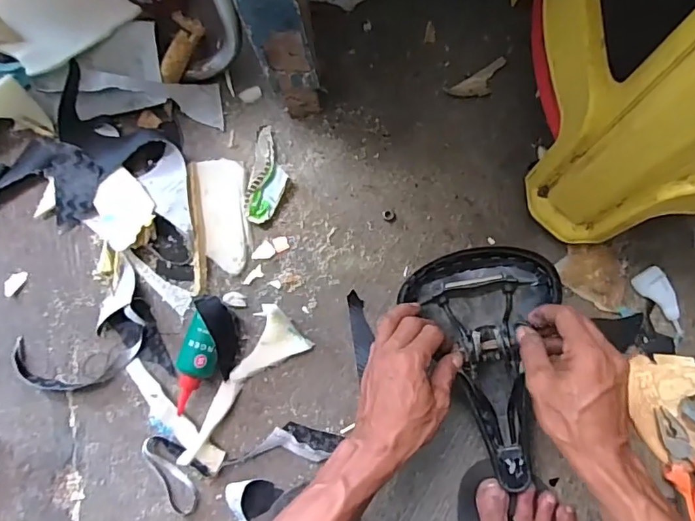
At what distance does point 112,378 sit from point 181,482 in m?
0.137

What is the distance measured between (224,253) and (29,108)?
0.286 m

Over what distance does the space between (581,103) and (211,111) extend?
0.417m

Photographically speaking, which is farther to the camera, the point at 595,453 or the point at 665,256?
the point at 665,256

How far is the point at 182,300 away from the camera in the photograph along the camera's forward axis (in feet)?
1.948

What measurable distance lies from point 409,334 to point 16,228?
1.560ft

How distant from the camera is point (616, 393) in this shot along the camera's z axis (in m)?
0.385

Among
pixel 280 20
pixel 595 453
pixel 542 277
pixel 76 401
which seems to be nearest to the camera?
pixel 595 453

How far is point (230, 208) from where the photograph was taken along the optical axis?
600 mm

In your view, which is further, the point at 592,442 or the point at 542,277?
the point at 542,277

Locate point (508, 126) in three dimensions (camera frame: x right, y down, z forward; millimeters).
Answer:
(196, -162, 601)

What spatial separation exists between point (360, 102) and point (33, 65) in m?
0.368

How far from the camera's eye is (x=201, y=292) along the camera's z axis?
58.4 cm

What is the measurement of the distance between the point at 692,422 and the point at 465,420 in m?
0.250

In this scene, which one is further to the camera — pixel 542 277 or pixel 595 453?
pixel 542 277

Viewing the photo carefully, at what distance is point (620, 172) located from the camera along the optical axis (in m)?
0.447

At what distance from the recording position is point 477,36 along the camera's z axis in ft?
2.017

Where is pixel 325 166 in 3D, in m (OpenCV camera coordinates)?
(-0.025, -0.113, 0.611)

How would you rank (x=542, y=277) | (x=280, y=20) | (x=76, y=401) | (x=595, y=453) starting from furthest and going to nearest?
(x=76, y=401), (x=542, y=277), (x=280, y=20), (x=595, y=453)

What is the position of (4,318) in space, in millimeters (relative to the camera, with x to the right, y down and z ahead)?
(-381, 64, 595)

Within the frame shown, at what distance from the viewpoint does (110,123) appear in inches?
24.47

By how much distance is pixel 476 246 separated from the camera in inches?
23.01

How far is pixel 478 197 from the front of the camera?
595mm
